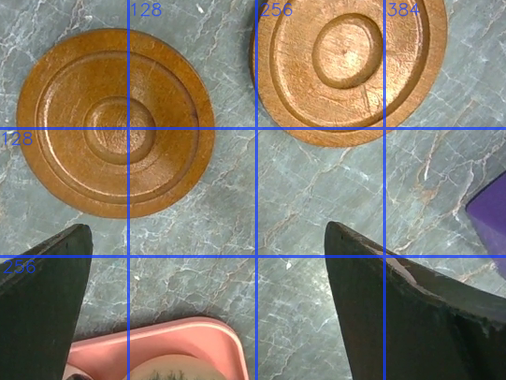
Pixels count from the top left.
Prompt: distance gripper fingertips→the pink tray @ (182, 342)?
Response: 187 millimeters

